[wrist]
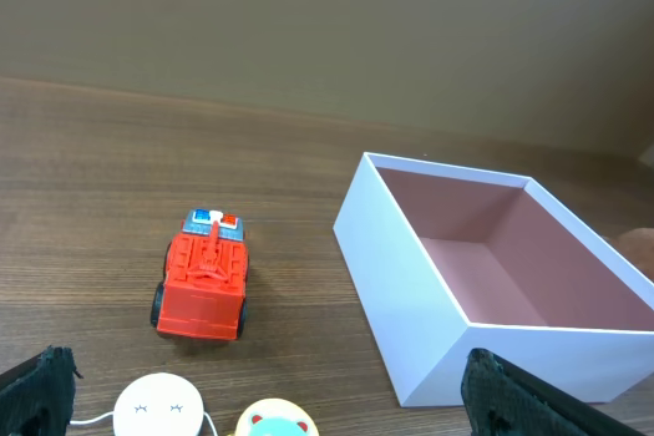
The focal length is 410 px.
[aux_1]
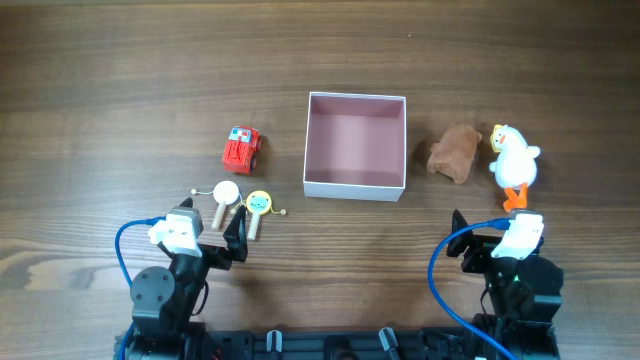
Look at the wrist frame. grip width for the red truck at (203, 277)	49 millimeters
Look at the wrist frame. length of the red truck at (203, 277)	84 millimeters
